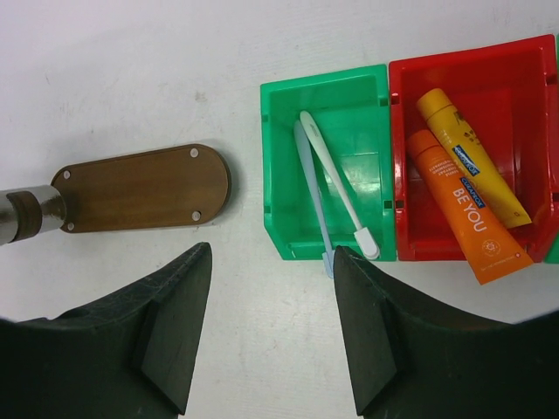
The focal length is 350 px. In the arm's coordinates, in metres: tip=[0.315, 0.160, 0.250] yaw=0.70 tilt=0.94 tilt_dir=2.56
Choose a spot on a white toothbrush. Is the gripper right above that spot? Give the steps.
White toothbrush: at (368, 244)
Where the gripper would land: (355, 230)
Offset right in the picture ≈ 0.020 m
Offset up in the picture ≈ -0.010 m
Picture right, in the arm's axes = (cos(yaw), sin(yaw)) = (cos(0.70), sin(0.70)) = (0.765, 0.644)
Picture up, in the arm's axes = (-sin(yaw), cos(yaw)) = (-0.644, 0.765)
Move = offset right × picture right + offset up × picture up = 0.020 × (0.765, 0.644) + (-0.010) × (-0.644, 0.765) = (0.022, 0.005) m
Goal = tip + move = (0.315, 0.160) + (0.022, 0.005) = (0.337, 0.165) m
Length of the move = √(0.022² + 0.005²) = 0.023 m
Lined up (within 0.02 m)? 0.023 ≥ 0.02, so no
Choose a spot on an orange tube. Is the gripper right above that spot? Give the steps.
Orange tube: at (493, 253)
Where the gripper would land: (355, 230)
Offset right in the picture ≈ 0.122 m
Offset up in the picture ≈ -0.015 m
Picture right, in the arm's axes = (cos(yaw), sin(yaw)) = (cos(0.70), sin(0.70)) = (0.765, 0.644)
Picture up, in the arm's axes = (-sin(yaw), cos(yaw)) = (-0.644, 0.765)
Move = offset right × picture right + offset up × picture up = 0.122 × (0.765, 0.644) + (-0.015) × (-0.644, 0.765) = (0.103, 0.067) m
Goal = tip + move = (0.315, 0.160) + (0.103, 0.067) = (0.418, 0.227) m
Length of the move = √(0.103² + 0.067²) = 0.123 m
Lined up (within 0.02 m)? 0.123 ≥ 0.02, so no
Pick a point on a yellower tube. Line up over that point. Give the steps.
Yellower tube: at (455, 134)
Where the gripper would land: (355, 230)
Offset right in the picture ≈ 0.097 m
Offset up in the picture ≈ 0.091 m
Picture right, in the arm's axes = (cos(yaw), sin(yaw)) = (cos(0.70), sin(0.70)) = (0.765, 0.644)
Picture up, in the arm's axes = (-sin(yaw), cos(yaw)) = (-0.644, 0.765)
Move = offset right × picture right + offset up × picture up = 0.097 × (0.765, 0.644) + 0.091 × (-0.644, 0.765) = (0.016, 0.132) m
Goal = tip + move = (0.315, 0.160) + (0.016, 0.132) = (0.331, 0.292) m
Length of the move = √(0.016² + 0.132²) = 0.133 m
Lined up before moving (within 0.02 m)? 0.133 ≥ 0.02, so no
